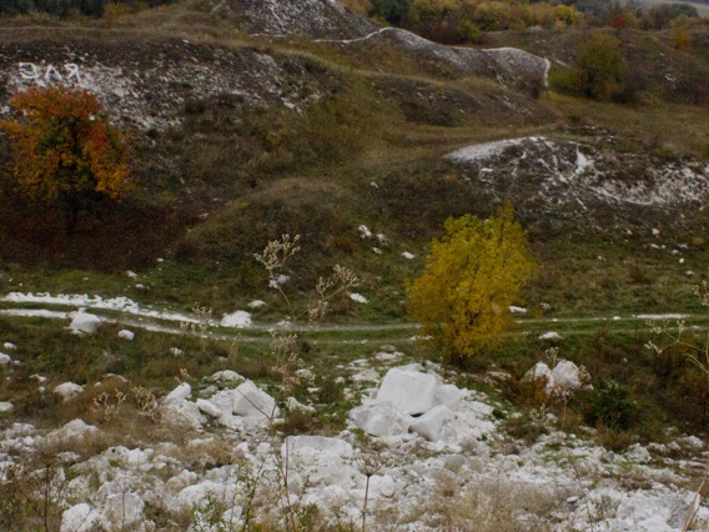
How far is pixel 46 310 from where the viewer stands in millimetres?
19768

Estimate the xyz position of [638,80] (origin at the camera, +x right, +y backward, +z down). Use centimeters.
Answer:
(2951, -7062, -1939)

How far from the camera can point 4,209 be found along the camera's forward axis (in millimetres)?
24885

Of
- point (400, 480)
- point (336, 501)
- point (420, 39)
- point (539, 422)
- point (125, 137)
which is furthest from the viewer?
point (420, 39)

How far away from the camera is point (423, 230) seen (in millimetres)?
30679

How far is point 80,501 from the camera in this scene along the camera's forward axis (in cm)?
832

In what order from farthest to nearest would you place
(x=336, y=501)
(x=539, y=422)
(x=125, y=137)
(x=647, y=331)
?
(x=125, y=137), (x=647, y=331), (x=539, y=422), (x=336, y=501)

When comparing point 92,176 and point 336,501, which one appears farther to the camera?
point 92,176

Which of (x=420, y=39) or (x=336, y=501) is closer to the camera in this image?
(x=336, y=501)

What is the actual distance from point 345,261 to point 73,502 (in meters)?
18.5

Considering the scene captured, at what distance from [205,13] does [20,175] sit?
31444mm

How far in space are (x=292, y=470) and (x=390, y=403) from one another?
256 inches

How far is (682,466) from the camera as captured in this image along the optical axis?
15.0 meters

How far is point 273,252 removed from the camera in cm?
436

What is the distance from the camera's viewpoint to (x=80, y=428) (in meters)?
12.7

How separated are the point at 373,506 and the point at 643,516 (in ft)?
11.3

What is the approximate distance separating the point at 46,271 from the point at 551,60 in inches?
2508

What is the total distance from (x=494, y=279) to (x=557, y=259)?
12498 millimetres

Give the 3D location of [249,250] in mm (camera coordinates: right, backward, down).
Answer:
(-4073, -25434, -610)

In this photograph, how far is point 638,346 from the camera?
22956mm

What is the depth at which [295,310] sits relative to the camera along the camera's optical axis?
72.0ft

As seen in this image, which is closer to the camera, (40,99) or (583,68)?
(40,99)

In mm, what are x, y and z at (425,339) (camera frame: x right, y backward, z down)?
(2110, -20465, 2197)
